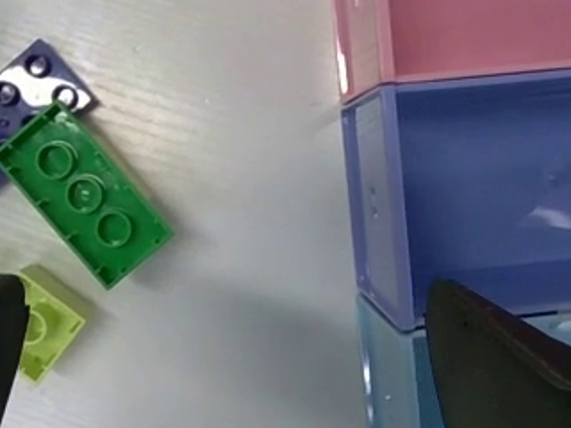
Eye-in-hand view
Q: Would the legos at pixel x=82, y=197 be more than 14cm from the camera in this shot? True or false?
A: True.
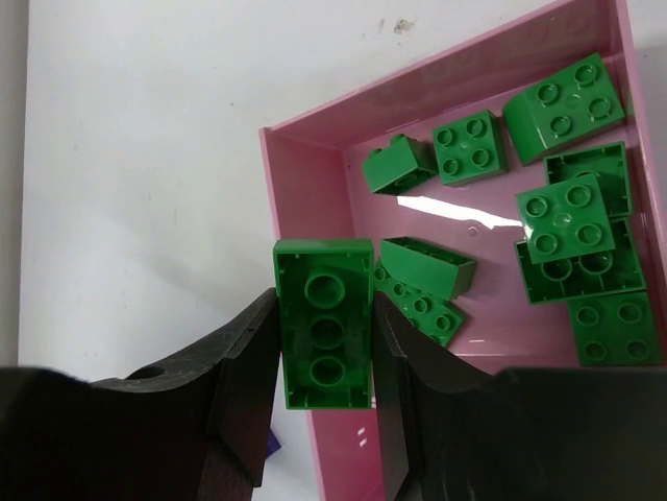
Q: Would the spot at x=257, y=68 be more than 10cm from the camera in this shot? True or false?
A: True.
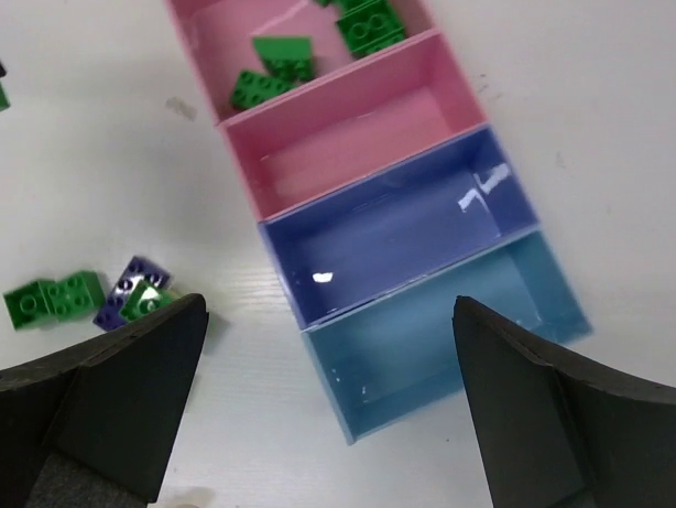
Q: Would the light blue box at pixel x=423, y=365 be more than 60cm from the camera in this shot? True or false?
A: False.
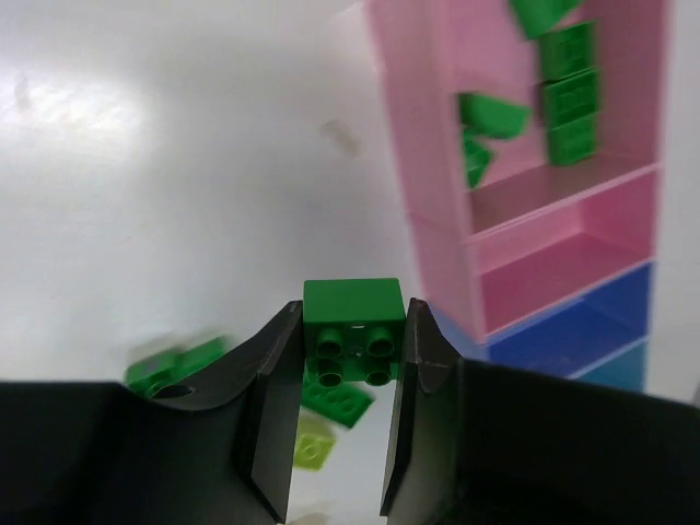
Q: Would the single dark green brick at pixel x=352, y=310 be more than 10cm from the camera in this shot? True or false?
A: True.
